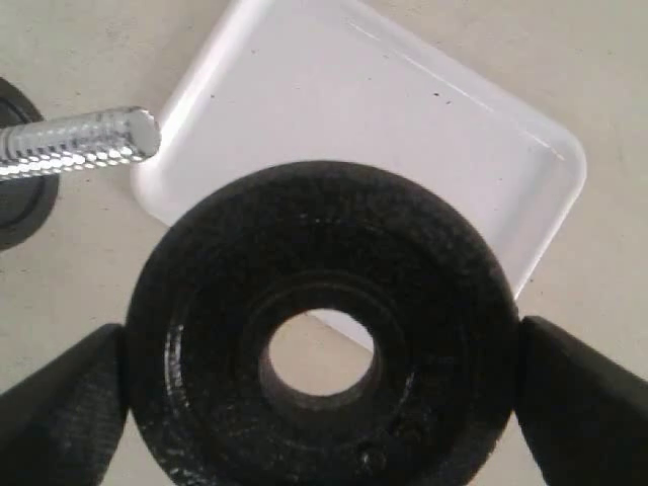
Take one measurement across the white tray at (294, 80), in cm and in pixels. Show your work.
Physical size ~ 28.1 cm
Edges: (174, 94), (585, 177)
Size in the image = sqrt((585 - 174)**2 + (177 - 94)**2) = 419 px
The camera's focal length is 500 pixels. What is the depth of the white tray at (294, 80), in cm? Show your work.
Distance = focal length * physical size / size in the image = 500 * 28.1 / 419 = 33.5 cm
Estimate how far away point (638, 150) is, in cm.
34.4
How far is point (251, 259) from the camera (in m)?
0.100
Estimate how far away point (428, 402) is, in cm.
10.6
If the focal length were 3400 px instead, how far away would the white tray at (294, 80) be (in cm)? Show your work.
Distance = focal length * physical size / size in the image = 3400 * 28.1 / 419 = 228.0 cm
